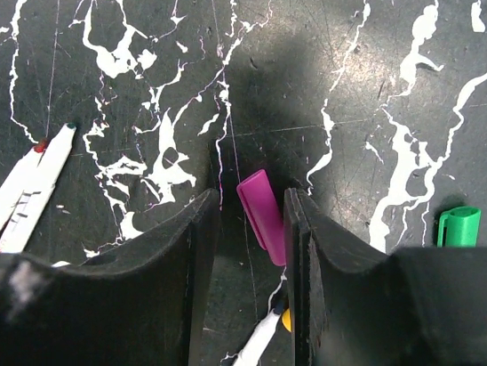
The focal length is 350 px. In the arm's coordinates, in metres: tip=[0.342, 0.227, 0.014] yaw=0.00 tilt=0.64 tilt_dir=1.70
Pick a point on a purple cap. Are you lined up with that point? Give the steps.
Purple cap: at (262, 216)
Going straight down, the gripper lands at: (250, 195)
Error right in the image ≈ 0.005 m
Error up in the image ≈ -0.007 m
Image right, in the arm's axes = (cos(yaw), sin(yaw)) = (cos(0.00), sin(0.00)) = (1.000, 0.000)
Image up, in the arm's axes = (-sin(yaw), cos(yaw)) = (0.000, 1.000)
Move = error right × image right + error up × image up = 0.005 × (1.000, 0.000) + (-0.007) × (0.000, 1.000) = (0.005, -0.007) m
Goal = tip + move = (0.342, 0.227) + (0.005, -0.007) = (0.347, 0.220) m
Distance to move = √(0.005² + (-0.007)²) = 0.009 m
Lined up (within 0.02 m)? 0.009 < 0.02, so yes
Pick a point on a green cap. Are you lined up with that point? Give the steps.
Green cap: at (458, 225)
Going straight down, the gripper lands at: (250, 195)
Error right in the image ≈ 0.086 m
Error up in the image ≈ -0.008 m
Image right, in the arm's axes = (cos(yaw), sin(yaw)) = (cos(0.00), sin(0.00)) = (1.000, 0.000)
Image up, in the arm's axes = (-sin(yaw), cos(yaw)) = (0.000, 1.000)
Move = error right × image right + error up × image up = 0.086 × (1.000, 0.000) + (-0.008) × (0.000, 1.000) = (0.086, -0.008) m
Goal = tip + move = (0.342, 0.227) + (0.086, -0.008) = (0.428, 0.219) m
Distance to move = √(0.086² + (-0.008)²) = 0.086 m
Lined up (within 0.02 m)? 0.086 ≥ 0.02, so no
